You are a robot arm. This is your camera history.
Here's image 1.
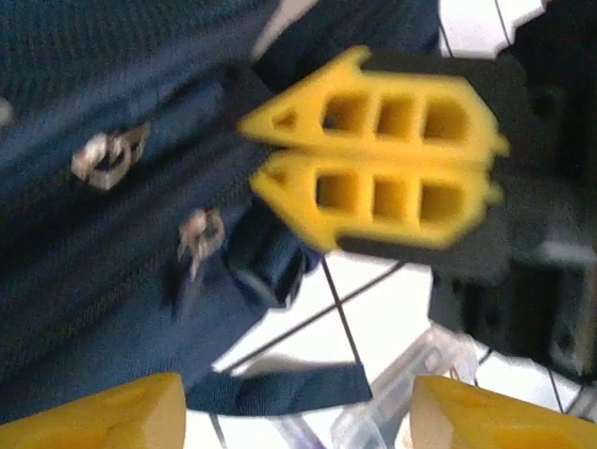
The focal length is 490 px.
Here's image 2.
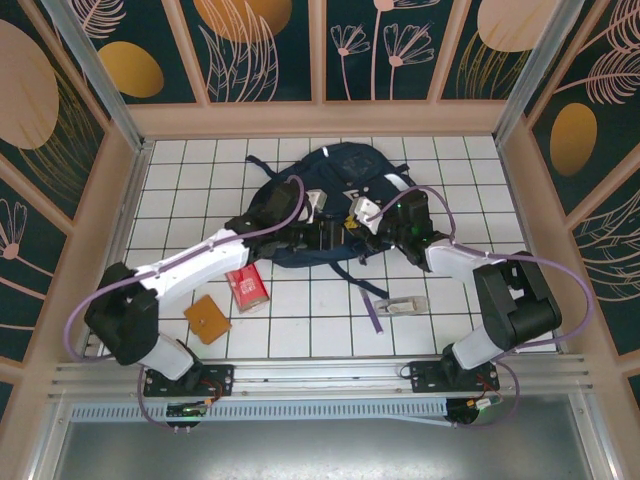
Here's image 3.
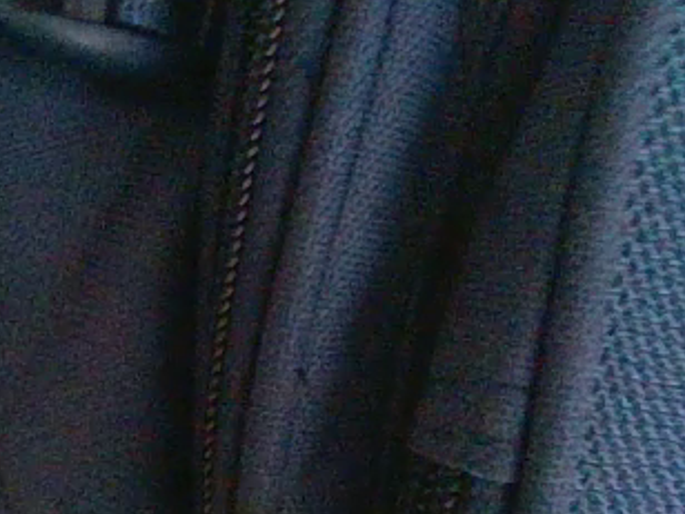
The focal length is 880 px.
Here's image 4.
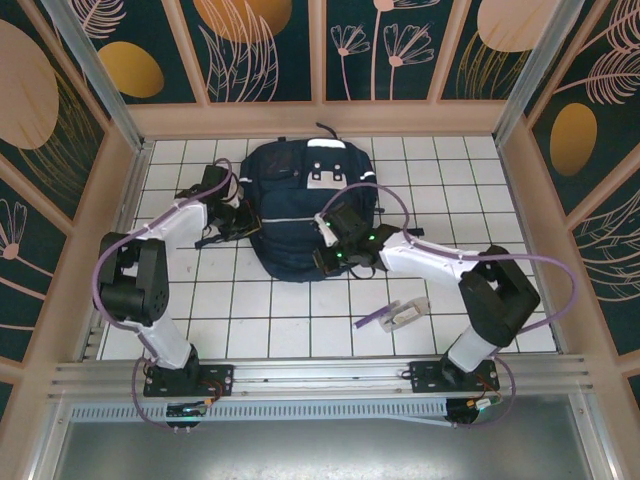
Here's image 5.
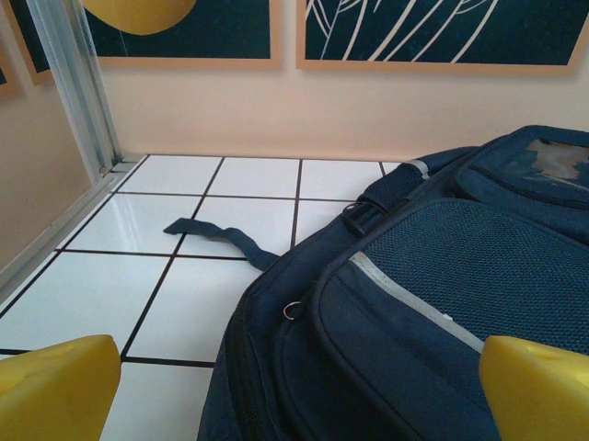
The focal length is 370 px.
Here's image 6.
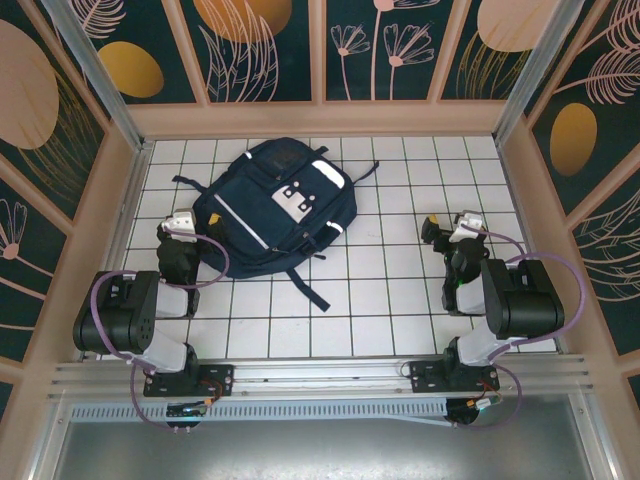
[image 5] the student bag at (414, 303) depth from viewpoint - 18 centimeters
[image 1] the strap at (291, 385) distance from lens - 27 centimeters
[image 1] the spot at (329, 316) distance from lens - 30 centimeters
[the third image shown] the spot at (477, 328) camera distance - 9 centimeters
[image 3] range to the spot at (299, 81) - 9 centimeters
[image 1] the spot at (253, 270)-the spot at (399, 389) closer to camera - the spot at (253, 270)
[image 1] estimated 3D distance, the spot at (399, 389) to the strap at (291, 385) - 8 centimeters
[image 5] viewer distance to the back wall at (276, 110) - 47 centimeters
